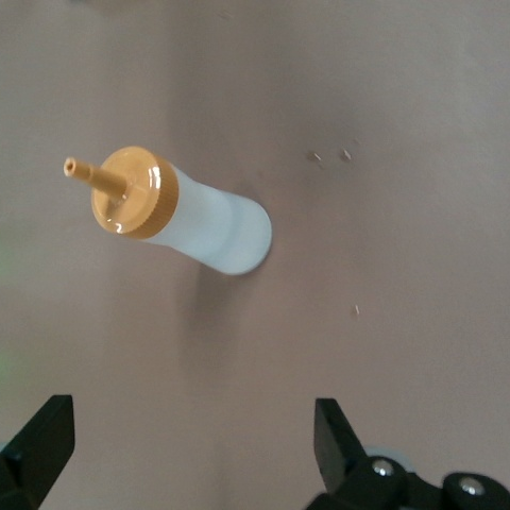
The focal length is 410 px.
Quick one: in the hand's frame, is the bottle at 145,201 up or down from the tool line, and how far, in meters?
up: 0.083
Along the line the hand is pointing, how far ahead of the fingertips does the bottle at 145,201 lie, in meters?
0.083
